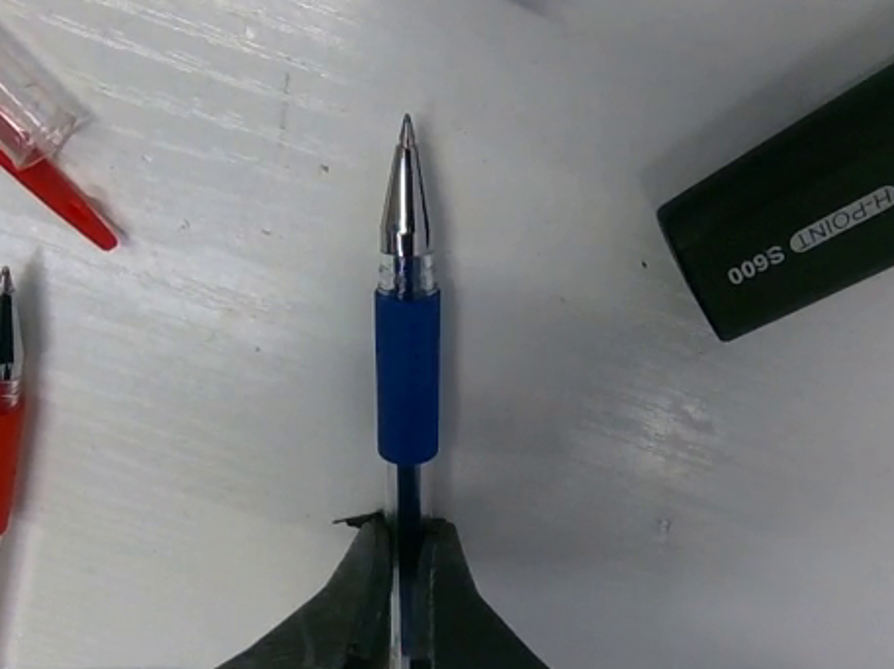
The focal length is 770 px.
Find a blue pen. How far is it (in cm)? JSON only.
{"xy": [407, 296], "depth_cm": 11.9}
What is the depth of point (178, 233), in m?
0.120
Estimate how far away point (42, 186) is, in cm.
11.3
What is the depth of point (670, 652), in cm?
16.3
